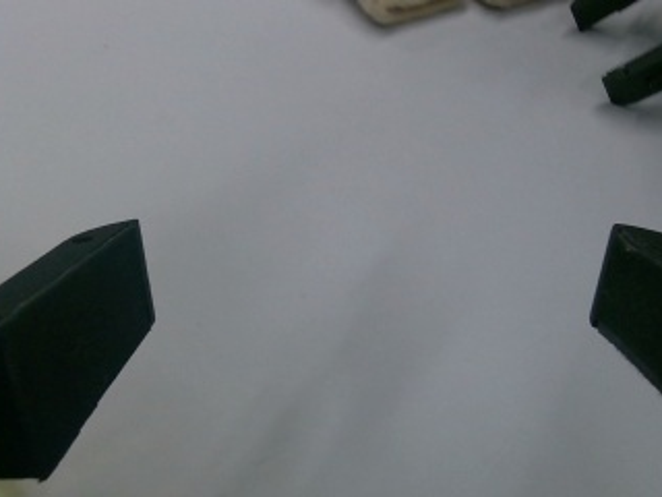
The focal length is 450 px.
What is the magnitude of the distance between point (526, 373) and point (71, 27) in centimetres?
33.4

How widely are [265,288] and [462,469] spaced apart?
102 mm

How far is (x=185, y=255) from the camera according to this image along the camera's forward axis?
0.201 meters

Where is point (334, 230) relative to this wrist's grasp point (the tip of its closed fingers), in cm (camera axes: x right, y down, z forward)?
(-0.6, -0.4, 10.1)

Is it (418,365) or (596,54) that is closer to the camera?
(418,365)

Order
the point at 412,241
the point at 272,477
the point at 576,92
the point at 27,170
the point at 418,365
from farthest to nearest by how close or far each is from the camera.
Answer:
the point at 576,92
the point at 27,170
the point at 412,241
the point at 418,365
the point at 272,477

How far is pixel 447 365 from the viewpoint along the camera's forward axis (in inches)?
6.88

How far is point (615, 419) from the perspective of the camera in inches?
6.41

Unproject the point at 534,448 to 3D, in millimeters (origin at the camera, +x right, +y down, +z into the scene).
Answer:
(73, 72, 158)

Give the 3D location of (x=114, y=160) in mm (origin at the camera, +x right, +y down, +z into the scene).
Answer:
(-110, -45, 232)

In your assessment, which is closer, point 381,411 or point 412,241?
point 381,411

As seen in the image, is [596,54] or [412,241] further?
[596,54]

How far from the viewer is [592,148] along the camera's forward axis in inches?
9.21

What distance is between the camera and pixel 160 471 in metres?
0.155

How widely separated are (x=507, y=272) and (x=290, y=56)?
182 mm

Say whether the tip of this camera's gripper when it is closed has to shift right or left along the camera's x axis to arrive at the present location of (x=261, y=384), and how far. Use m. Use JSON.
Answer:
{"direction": "left", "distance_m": 0.034}

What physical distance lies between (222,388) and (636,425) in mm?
155

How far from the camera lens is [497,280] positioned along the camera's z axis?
0.636ft

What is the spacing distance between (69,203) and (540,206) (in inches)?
8.92

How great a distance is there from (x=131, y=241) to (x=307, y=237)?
130 mm

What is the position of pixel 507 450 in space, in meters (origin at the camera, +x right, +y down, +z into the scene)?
(0.063, 0.072, 0.158)

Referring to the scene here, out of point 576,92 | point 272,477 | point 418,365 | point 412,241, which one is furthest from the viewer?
point 576,92

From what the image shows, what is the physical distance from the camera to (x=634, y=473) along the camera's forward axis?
15.3 centimetres

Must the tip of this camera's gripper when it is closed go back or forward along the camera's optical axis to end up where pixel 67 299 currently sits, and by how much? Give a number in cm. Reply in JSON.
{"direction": "back", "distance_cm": 4.4}

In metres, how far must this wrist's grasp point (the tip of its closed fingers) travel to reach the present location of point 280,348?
0.088

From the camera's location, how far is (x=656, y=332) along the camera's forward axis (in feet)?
0.225

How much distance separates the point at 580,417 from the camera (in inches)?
6.44
